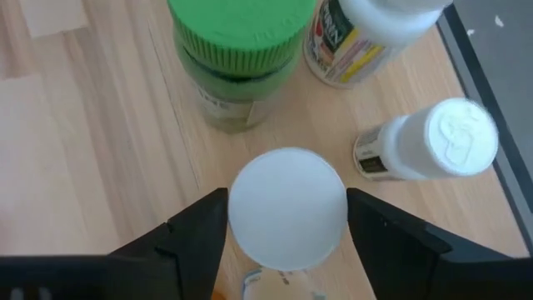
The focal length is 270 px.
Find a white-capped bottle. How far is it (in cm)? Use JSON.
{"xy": [287, 208], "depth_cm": 10.0}
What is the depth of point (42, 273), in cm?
3.4
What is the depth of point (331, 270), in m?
0.163
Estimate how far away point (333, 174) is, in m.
0.103
